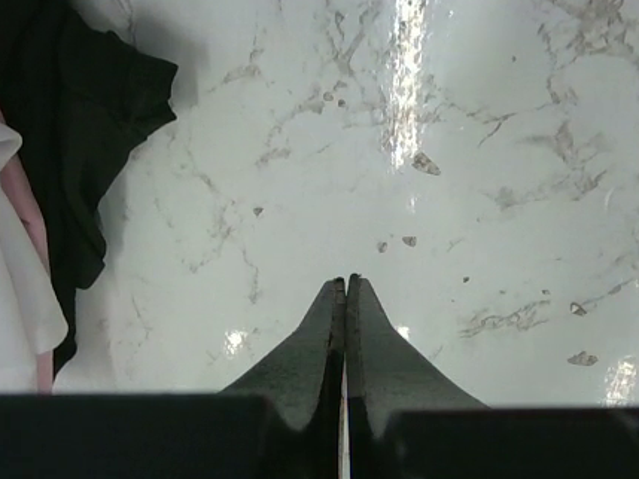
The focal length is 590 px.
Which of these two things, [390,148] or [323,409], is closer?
[323,409]

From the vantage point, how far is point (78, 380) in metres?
0.352

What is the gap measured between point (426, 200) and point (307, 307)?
0.261 feet

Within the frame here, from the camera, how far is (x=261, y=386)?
0.084 meters

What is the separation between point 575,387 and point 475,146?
0.115 meters

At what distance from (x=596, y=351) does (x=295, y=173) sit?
0.140 m

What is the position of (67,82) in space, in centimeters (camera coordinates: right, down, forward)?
(-8.9, -5.6, 21.1)

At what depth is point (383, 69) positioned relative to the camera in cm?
20.0

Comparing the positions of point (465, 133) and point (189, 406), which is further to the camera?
point (465, 133)

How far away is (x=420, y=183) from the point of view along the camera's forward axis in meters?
0.218

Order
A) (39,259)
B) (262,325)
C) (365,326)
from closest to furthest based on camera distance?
(365,326) < (39,259) < (262,325)

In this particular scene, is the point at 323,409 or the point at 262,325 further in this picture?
the point at 262,325

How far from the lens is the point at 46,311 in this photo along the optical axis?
0.261 meters

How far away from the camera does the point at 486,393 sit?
0.848 feet

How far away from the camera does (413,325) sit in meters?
0.252

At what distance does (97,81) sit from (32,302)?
0.334 ft

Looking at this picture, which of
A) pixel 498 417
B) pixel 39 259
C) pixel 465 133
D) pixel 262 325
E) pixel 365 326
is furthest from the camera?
pixel 262 325

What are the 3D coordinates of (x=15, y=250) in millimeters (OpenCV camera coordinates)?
(-116, 4, 229)

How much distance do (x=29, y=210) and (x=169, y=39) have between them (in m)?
0.086

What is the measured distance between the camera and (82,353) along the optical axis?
337 millimetres

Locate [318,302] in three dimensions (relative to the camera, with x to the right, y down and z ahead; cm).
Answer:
(0.0, 1.4, 13.1)

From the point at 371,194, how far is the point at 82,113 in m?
0.110

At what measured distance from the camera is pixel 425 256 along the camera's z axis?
233mm
